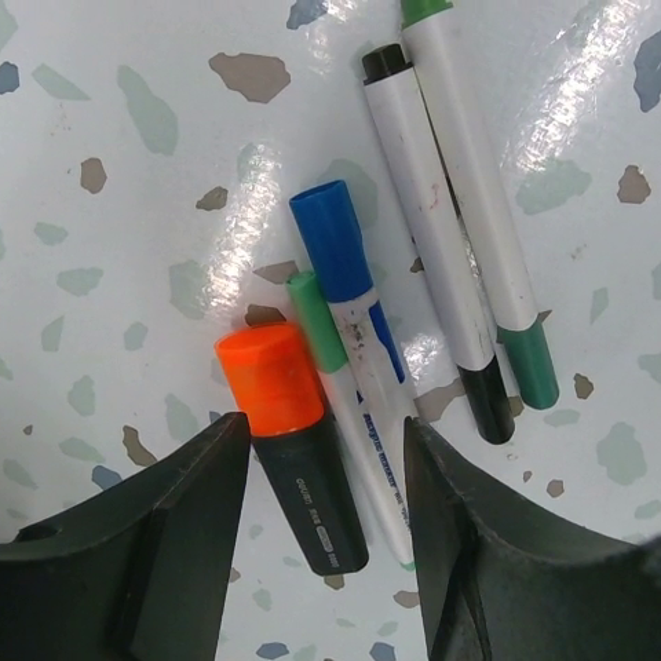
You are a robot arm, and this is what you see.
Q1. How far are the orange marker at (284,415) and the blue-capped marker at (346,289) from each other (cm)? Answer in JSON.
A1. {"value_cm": 4.6}

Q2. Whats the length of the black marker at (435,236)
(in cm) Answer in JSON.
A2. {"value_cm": 12.2}

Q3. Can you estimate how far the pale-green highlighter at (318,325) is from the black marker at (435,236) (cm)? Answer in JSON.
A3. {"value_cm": 4.3}

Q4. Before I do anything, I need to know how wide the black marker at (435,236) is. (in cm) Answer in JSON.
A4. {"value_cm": 1.4}

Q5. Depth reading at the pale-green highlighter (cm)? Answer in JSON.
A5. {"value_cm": 16.1}

